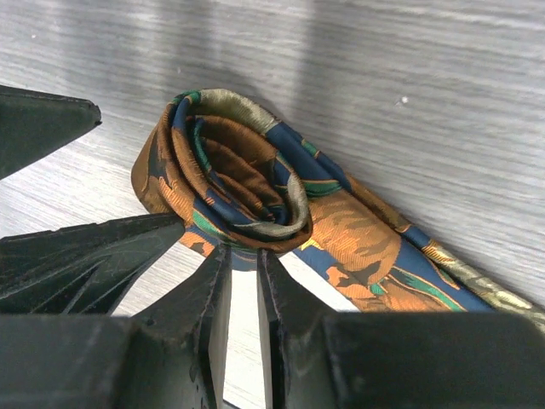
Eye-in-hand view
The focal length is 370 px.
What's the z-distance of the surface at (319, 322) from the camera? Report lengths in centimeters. Approximately 4.0 centimeters.
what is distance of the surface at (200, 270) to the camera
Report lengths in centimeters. 11.3 centimeters or so.
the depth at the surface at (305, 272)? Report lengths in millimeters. About 200 millimeters.
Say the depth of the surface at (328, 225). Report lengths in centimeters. Estimated at 15.5 centimeters.
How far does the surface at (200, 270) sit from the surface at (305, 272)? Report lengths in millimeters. I get 97 millimeters.
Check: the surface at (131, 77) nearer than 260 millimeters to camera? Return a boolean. True
